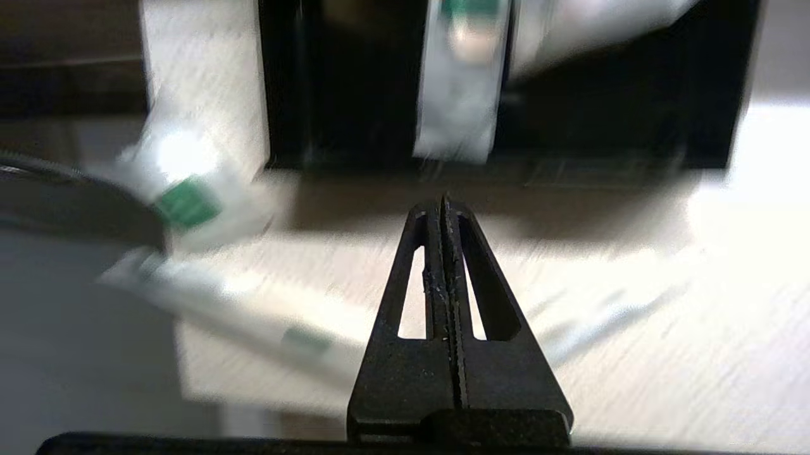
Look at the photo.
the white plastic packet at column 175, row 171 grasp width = 5 cm
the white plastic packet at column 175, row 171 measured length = 8 cm
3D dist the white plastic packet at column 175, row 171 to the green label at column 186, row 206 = 2 cm
